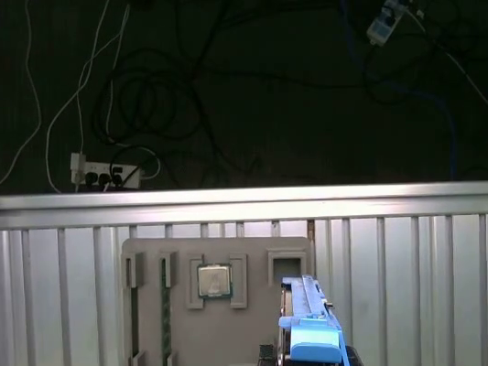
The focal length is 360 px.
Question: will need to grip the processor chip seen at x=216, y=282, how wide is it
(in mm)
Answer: That'd be about 34 mm.

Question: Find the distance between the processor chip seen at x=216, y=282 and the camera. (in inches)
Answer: That's 15.2 in.

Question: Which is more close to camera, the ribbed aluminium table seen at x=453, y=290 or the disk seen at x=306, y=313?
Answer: I'd say the disk.

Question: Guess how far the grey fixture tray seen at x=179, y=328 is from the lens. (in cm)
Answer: 39.4 cm, roughly.

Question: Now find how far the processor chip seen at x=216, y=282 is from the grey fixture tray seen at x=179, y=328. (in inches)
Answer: Looks like 2.7 in.

